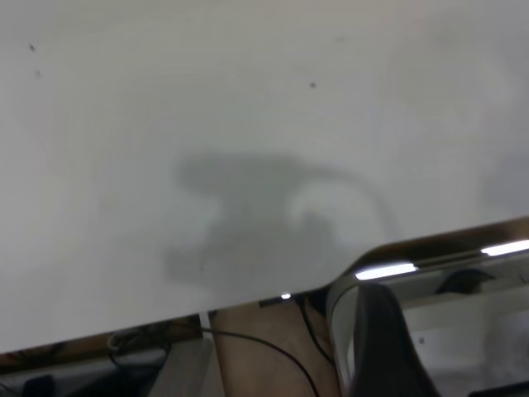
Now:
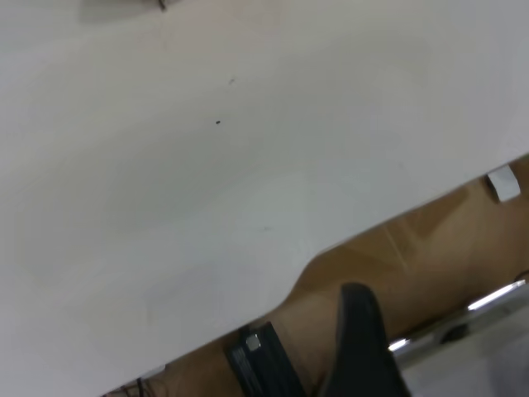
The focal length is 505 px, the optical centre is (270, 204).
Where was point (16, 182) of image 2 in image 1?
[91, 102]
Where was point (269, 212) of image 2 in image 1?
[338, 194]
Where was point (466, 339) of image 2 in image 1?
[472, 297]
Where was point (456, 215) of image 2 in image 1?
hidden
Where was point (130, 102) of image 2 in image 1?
[221, 40]
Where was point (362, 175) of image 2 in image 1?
[442, 179]
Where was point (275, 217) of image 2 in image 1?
[342, 201]
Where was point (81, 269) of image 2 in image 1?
[145, 207]
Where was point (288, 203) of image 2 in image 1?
[358, 190]
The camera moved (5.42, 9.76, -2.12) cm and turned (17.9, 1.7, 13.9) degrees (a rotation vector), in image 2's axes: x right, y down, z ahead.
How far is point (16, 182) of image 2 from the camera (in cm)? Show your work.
Match in image 1: (91, 102)
Lens distortion: small
With the camera's turn undone = (91, 102) rotated by (-17.9, -1.7, -13.9) degrees = (74, 308)
Shift in y = 308 - 182 = 126 px
Pixels from centre = 308 - 204 = 104 px
Depth = (focal length * move down - pixels from centre * move ahead) / shift = (505 * 9.76 - 104 * (-2.12)) / 126 = (4928.8 - (-220.48)) / 126 = 5149.28 / 126 = 40.9 cm
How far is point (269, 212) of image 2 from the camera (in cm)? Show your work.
Match in image 1: (338, 194)
Lens distortion: small
With the camera's turn undone = (338, 194) rotated by (-17.9, -1.7, -13.9) degrees = (340, 339)
Shift in y = 339 - 212 = 127 px
Pixels from centre = 339 - 204 = 135 px
Depth = (focal length * move down - pixels from centre * move ahead) / shift = (505 * 9.76 - 135 * (-2.12)) / 127 = (4928.8 - (-286.2)) / 127 = 5215 / 127 = 41.1 cm
